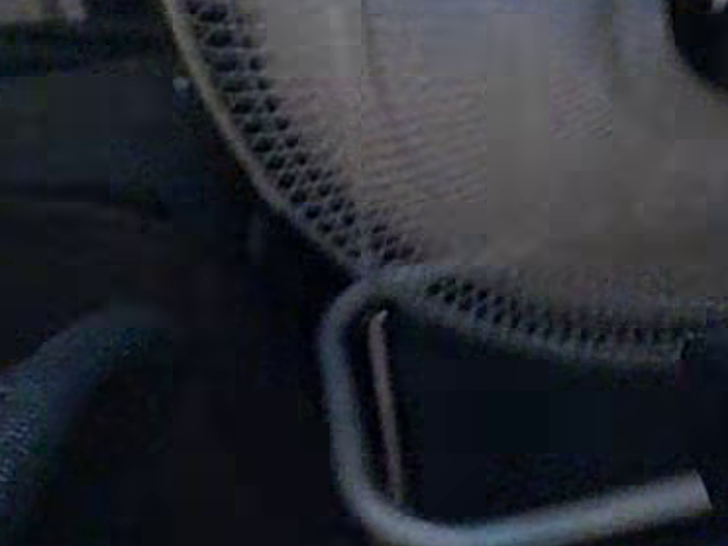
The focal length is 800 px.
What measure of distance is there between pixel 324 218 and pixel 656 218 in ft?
0.462

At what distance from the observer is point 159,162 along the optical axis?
0.317 meters

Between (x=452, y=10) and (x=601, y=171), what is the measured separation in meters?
0.089

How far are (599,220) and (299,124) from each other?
13.1cm

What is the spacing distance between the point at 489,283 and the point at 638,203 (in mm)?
79

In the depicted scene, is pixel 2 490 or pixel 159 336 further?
pixel 159 336

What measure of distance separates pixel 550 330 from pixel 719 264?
8.1 cm

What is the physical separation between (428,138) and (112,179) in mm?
124

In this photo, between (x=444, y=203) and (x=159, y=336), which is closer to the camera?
(x=159, y=336)

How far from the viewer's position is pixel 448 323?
1.278ft

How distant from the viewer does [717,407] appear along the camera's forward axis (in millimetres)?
92

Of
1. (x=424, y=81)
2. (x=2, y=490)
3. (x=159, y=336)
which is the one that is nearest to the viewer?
(x=2, y=490)

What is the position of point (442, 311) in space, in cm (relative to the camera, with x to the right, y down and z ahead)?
(3.7, 1.8, 38.0)

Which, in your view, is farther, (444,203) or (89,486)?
(444,203)

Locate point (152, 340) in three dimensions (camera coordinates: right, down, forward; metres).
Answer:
(-0.024, 0.008, 0.091)

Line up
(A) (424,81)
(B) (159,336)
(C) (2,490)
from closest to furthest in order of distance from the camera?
1. (C) (2,490)
2. (B) (159,336)
3. (A) (424,81)

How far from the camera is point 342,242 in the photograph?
14.26 inches

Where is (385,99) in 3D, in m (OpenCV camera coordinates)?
(0.008, -0.067, 0.310)

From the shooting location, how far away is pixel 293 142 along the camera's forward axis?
0.334 m

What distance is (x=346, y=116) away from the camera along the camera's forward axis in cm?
32.1

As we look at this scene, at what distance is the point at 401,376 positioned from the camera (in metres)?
0.439

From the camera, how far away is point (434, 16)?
0.913 feet

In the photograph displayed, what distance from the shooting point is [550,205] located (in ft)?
1.094
